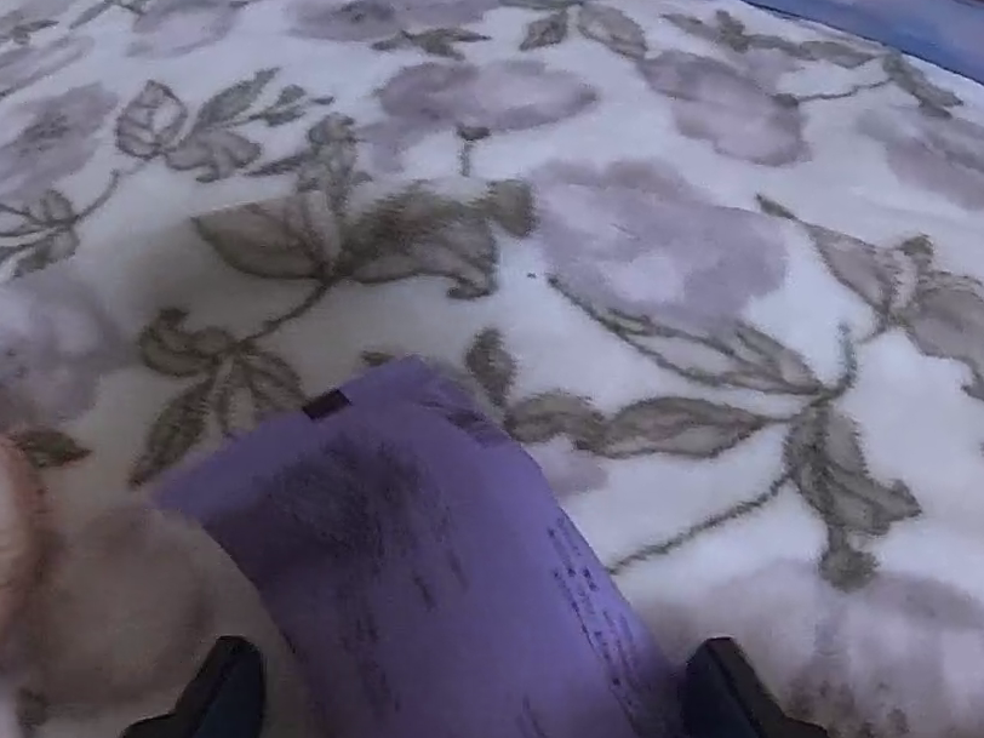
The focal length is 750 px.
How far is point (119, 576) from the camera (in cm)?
13.9
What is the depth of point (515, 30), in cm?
23.2
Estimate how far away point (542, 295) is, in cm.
16.8
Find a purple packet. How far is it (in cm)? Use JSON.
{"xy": [469, 648], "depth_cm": 9.9}
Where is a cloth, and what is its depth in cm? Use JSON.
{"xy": [887, 387], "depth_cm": 15.2}
